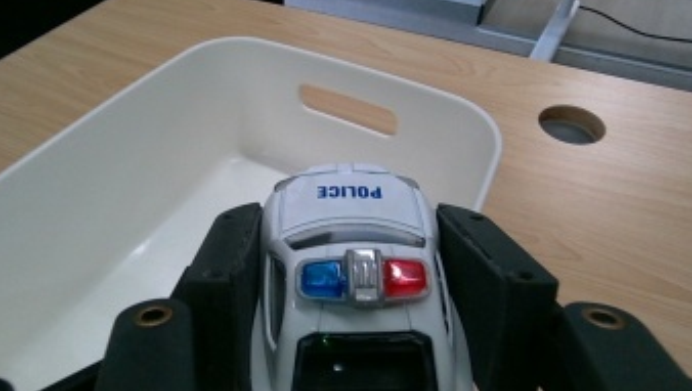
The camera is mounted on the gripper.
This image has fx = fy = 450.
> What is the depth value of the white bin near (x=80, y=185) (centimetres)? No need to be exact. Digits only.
24
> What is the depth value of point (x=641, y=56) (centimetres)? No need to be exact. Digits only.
159
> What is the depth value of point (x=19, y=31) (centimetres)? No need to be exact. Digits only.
76
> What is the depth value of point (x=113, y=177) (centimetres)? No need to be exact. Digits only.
26
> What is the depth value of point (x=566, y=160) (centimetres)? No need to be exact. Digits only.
35
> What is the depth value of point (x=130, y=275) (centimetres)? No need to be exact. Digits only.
27
